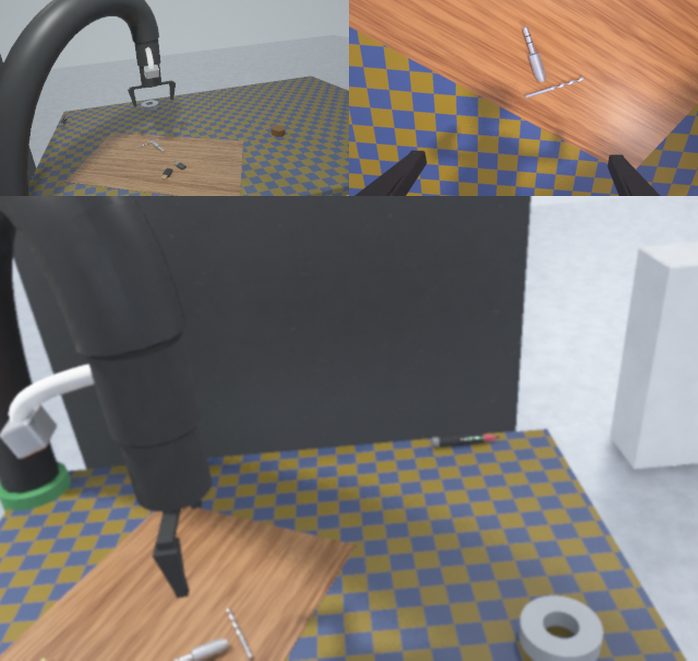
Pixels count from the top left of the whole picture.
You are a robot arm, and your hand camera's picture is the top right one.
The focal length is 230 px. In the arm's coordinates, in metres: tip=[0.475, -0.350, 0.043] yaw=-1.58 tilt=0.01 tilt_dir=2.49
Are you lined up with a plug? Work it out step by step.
Plug: at (535, 57)
Going straight down, the gripper lands at: (528, 72)
Error right in the image ≈ 0.008 m
Error up in the image ≈ 0.022 m
Image right, in the arm's axes = (cos(yaw), sin(yaw)) = (cos(-1.58), sin(-1.58)) = (-0.009, -1.000)
Image up, in the arm's axes = (-sin(yaw), cos(yaw)) = (1.000, -0.009)
Move = error right × image right + error up × image up = 0.008 × (-0.009, -1.000) + 0.022 × (1.000, -0.009) = (0.022, -0.008) m
Target = tip + move = (0.475, -0.350) + (0.022, -0.008) = (0.497, -0.358) m
Distance to move = √(0.022² + (-0.008)²) = 0.023 m
Lined up (within 0.02 m)? 0.023 ≥ 0.02, so no
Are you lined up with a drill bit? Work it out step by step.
Drill bit: at (552, 88)
Going straight down, the gripper lands at: (528, 72)
Error right in the image ≈ 0.028 m
Error up in the image ≈ -0.017 m
Image right, in the arm's axes = (cos(yaw), sin(yaw)) = (cos(-1.58), sin(-1.58)) = (-0.009, -1.000)
Image up, in the arm's axes = (-sin(yaw), cos(yaw)) = (1.000, -0.009)
Move = error right × image right + error up × image up = 0.028 × (-0.009, -1.000) + (-0.017) × (1.000, -0.009) = (-0.017, -0.028) m
Target = tip + move = (0.475, -0.350) + (-0.017, -0.028) = (0.458, -0.378) m
Distance to move = √((-0.017)² + (-0.028)²) = 0.033 m
Lined up (within 0.02 m)? 0.033 ≥ 0.02, so no
